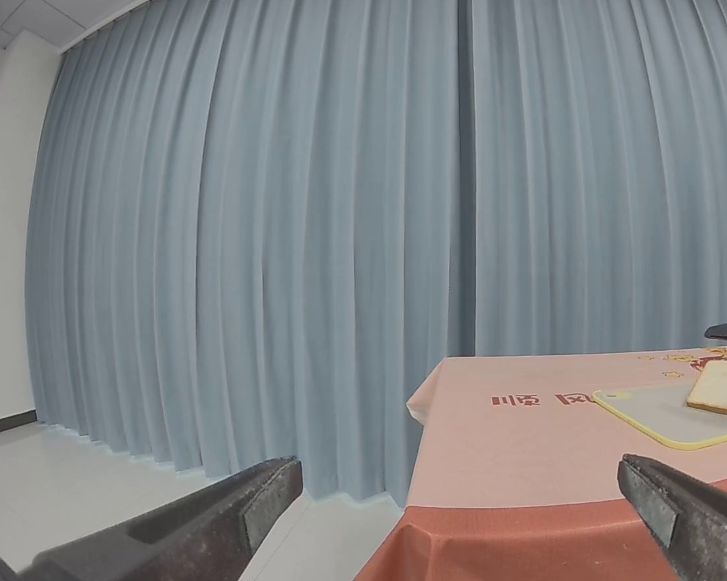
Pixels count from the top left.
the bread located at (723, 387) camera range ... 25.6 centimetres
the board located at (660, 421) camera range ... 26.8 centimetres
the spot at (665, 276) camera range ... 96.0 centimetres
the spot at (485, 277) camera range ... 113.9 centimetres
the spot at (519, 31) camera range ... 111.3 centimetres
